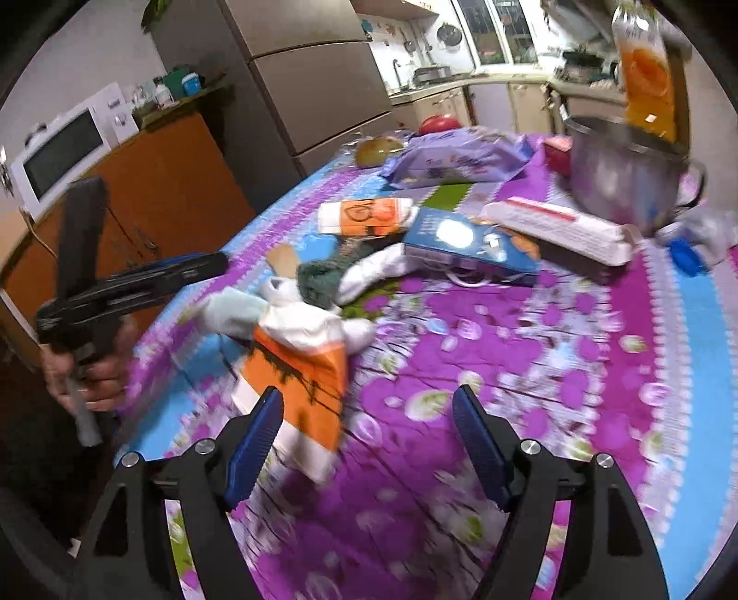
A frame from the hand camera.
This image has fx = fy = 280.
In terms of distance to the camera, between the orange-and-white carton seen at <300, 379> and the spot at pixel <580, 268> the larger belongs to the spot at pixel <580, 268>.
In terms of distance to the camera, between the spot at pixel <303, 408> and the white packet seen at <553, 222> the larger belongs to the white packet seen at <553, 222>.
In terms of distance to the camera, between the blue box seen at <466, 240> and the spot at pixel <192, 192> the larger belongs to the spot at pixel <192, 192>.
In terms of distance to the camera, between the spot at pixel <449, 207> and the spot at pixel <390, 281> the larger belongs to the spot at pixel <449, 207>.
